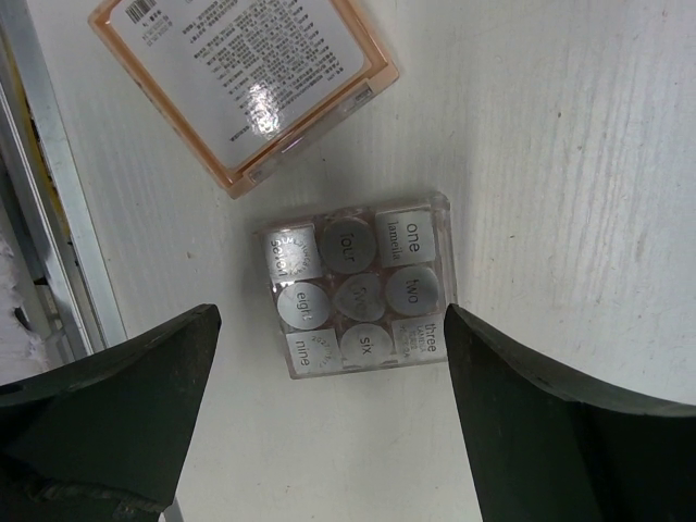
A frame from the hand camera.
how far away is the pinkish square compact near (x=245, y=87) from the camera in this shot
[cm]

13.4 cm.

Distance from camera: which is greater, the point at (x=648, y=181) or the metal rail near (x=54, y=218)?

The metal rail near (x=54, y=218).

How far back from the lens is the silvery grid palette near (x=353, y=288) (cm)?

15.8 cm.

